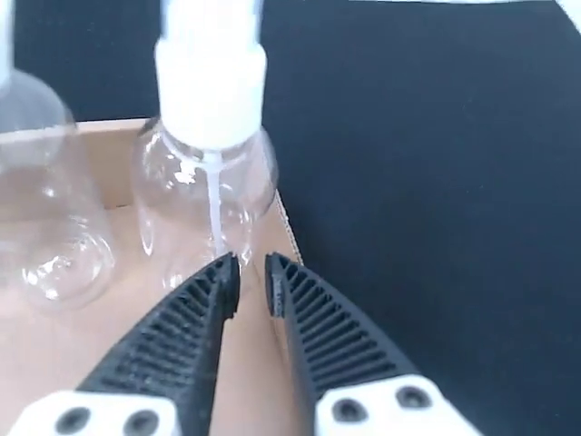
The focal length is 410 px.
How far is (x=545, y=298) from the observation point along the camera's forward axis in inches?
8.45

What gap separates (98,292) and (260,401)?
0.08 meters

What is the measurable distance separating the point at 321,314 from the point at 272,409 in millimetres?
77

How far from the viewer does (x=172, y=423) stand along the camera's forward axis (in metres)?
0.07

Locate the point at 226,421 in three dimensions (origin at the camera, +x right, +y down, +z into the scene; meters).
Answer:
(-0.022, 0.078, 0.155)

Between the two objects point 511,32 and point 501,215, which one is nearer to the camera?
point 501,215

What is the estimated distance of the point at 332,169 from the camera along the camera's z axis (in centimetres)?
23.3

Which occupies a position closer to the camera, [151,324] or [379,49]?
[151,324]

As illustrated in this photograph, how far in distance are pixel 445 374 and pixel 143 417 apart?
150 mm

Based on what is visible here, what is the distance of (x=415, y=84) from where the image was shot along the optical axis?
0.28m

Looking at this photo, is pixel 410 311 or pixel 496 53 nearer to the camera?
pixel 410 311

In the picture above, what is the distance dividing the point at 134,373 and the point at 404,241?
0.16 m

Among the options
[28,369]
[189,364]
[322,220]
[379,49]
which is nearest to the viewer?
[189,364]

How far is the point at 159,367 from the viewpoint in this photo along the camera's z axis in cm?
8.6

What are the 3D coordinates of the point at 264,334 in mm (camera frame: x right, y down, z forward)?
(-9, 52, 177)

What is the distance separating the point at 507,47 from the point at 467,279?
217mm

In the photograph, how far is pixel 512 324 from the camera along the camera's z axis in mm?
203

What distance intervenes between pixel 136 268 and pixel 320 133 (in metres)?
0.13

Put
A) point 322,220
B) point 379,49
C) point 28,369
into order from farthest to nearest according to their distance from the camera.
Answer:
point 379,49 → point 322,220 → point 28,369

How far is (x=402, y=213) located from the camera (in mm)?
224

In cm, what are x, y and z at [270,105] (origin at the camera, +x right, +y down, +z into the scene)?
(-0.9, -6.6, 25.2)

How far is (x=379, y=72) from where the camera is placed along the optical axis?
28.2 cm

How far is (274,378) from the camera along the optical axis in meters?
0.17
